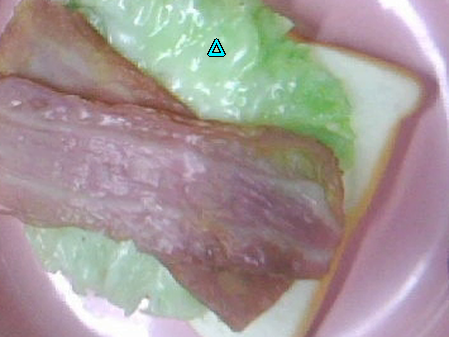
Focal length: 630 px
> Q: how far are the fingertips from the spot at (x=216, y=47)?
About 3.6 inches from the spot at (x=216, y=47).
